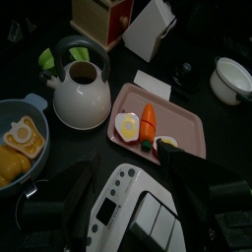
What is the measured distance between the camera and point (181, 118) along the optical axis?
15.95 inches

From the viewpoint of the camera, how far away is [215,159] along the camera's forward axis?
1.226 feet

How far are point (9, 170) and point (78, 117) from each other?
0.125m

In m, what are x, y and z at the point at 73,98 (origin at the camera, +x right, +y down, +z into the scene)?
(-0.099, -0.041, 0.288)

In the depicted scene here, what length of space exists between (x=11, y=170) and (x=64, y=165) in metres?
0.082

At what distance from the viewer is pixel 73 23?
0.492 m

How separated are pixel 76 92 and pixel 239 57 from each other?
69.4 centimetres

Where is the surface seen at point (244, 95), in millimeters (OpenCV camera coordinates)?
(343, -68, 443)

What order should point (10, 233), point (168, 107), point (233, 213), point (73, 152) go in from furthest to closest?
point (168, 107)
point (73, 152)
point (10, 233)
point (233, 213)

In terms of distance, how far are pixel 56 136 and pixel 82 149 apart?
56 mm

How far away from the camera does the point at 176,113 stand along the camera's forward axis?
0.408 m

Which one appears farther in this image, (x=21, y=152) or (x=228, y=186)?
(x=21, y=152)

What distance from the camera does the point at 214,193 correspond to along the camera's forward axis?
2.22 inches

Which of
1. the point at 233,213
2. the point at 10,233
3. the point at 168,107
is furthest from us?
the point at 168,107

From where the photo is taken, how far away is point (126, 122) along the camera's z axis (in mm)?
334

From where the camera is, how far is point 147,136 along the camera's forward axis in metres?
0.318

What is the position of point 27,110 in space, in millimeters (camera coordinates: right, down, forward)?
(-181, -22, 279)

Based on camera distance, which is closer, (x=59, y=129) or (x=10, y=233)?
(x=10, y=233)

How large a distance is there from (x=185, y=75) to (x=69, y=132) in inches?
14.17

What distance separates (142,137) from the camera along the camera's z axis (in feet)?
1.052

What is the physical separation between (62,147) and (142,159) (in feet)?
0.530

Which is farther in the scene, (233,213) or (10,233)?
(10,233)

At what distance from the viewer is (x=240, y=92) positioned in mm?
444
